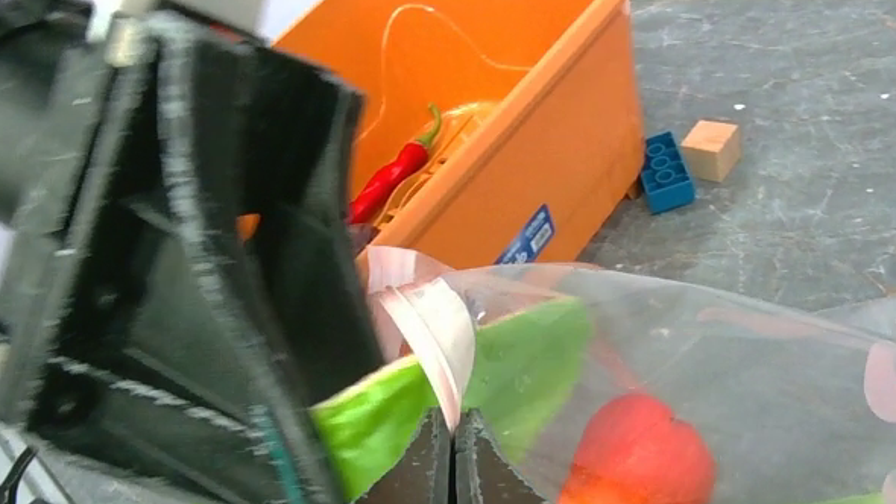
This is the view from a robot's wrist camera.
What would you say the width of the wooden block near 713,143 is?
0.043 m

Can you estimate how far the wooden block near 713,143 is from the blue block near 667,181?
0.040 m

